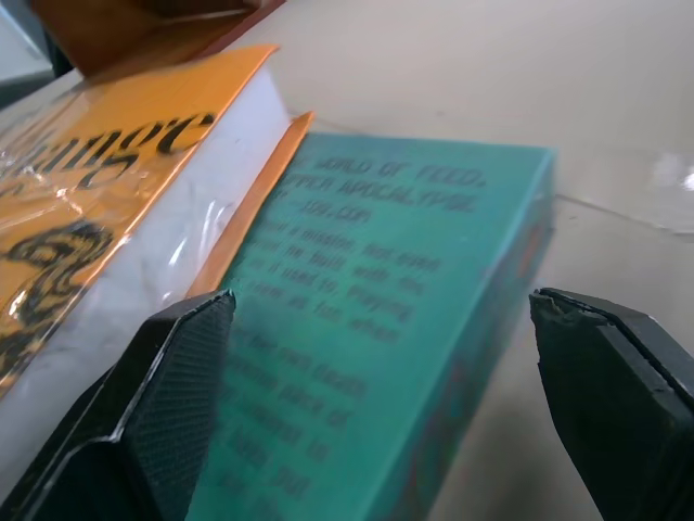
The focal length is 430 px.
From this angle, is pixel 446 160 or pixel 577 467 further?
pixel 446 160

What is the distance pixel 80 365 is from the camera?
0.298 feet

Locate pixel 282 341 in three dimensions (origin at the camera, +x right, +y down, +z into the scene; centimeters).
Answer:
(-1.3, 1.8, 9.4)

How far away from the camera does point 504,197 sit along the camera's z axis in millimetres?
94

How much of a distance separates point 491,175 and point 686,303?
0.048 meters

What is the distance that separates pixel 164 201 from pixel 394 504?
8.7 cm

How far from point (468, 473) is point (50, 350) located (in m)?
0.089

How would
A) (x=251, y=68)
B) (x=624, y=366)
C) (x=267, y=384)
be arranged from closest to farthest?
1. (x=624, y=366)
2. (x=267, y=384)
3. (x=251, y=68)

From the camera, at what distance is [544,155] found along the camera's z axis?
0.319 feet

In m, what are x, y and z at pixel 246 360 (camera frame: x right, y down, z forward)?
(-0.021, 0.022, 0.094)

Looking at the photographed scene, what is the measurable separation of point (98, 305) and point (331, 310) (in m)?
0.053

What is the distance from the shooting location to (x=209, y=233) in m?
0.121

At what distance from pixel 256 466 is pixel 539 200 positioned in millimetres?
82

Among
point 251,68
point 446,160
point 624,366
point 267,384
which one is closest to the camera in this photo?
point 624,366

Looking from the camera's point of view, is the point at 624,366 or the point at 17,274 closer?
the point at 624,366

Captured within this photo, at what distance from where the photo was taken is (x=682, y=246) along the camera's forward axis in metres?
0.099

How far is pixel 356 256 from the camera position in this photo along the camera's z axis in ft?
0.333

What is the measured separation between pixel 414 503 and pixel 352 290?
4.3 cm

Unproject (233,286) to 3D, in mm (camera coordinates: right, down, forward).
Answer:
(-28, 7, 112)

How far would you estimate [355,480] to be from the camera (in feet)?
0.226

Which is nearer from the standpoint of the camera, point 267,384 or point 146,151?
point 267,384

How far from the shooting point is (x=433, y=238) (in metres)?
0.095

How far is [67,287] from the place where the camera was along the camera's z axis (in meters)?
0.096
